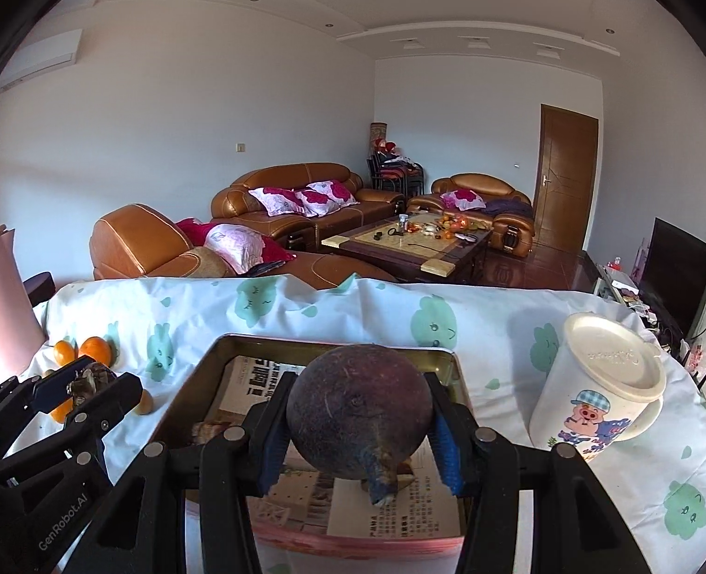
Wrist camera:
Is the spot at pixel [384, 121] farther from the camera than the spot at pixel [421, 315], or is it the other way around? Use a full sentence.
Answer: Comparing how far the spot at pixel [384, 121] and the spot at pixel [421, 315] are from the camera, the farther is the spot at pixel [384, 121].
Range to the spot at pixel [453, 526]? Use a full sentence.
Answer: The spot at pixel [453, 526] appears at a camera distance of 0.12 m.
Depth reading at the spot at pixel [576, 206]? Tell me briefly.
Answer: The depth of the spot at pixel [576, 206] is 3.06 m.
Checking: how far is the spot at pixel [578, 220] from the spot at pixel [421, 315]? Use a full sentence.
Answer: As the crow flies, the spot at pixel [578, 220] to the spot at pixel [421, 315] is 4.42 m.
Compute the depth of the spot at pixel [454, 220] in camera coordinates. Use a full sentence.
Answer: Judging by eye, the spot at pixel [454, 220] is 2.04 m from the camera.
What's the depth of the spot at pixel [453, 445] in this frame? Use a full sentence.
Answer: From the viewpoint of this photo, the spot at pixel [453, 445] is 0.07 m away.
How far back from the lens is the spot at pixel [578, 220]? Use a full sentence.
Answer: Along the camera's viewing axis, the spot at pixel [578, 220] is 3.11 m out.
